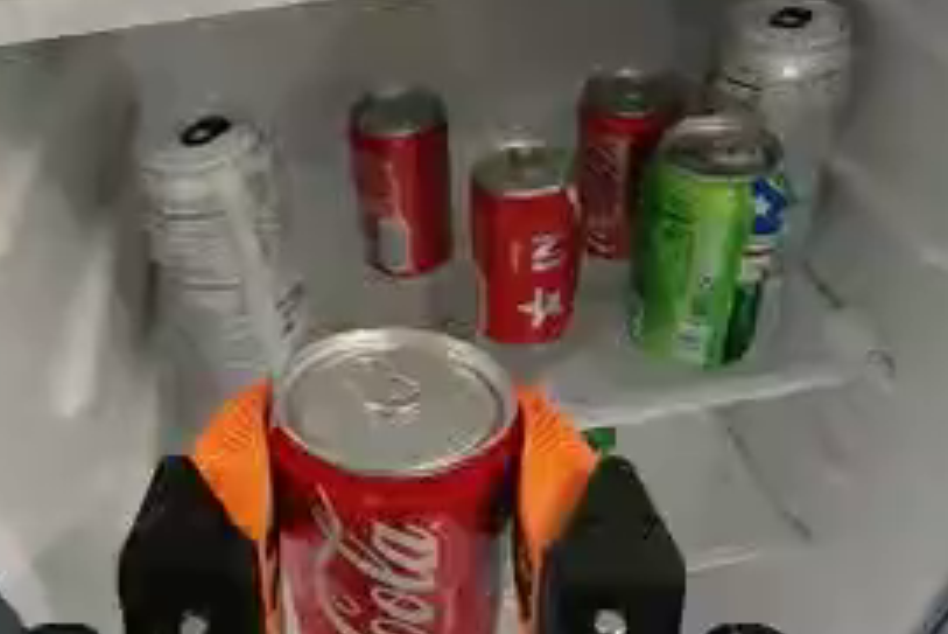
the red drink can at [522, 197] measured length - 106 mm.
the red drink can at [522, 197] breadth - 51 mm.
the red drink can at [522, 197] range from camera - 408 mm.
